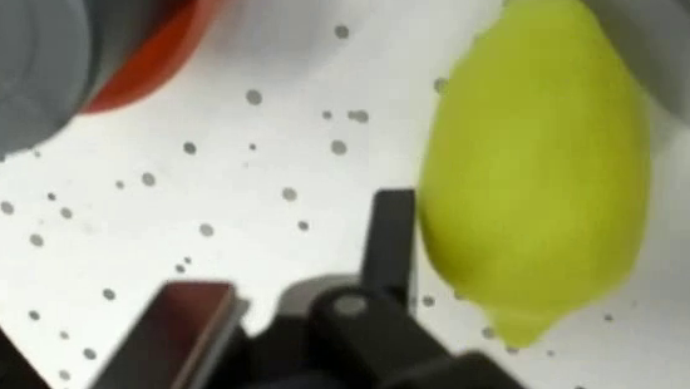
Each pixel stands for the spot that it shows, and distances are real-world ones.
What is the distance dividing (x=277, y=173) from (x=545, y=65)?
72mm

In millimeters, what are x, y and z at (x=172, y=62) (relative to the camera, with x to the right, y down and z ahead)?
(-25, -20, 139)

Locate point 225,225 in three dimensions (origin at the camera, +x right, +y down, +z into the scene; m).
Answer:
(-0.025, 0.006, 0.204)

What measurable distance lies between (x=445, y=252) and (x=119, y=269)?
9.6 centimetres

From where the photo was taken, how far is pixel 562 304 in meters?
0.146

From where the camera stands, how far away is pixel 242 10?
0.588ft

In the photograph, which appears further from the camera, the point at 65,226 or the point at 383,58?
the point at 65,226

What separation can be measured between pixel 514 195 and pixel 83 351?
0.133m

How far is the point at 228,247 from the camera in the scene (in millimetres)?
207

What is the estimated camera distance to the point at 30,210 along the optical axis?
216mm

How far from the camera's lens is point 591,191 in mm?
138

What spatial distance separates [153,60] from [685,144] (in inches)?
3.71

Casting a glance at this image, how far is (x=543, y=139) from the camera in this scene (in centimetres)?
13.8

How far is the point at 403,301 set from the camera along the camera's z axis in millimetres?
128

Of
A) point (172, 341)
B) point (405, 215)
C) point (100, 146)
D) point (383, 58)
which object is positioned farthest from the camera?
point (100, 146)

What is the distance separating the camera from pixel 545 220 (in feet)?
0.453

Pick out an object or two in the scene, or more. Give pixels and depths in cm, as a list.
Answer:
- speckled white counter (168, 230): 20.9 cm
- yellow-green lemon (537, 159): 13.8 cm
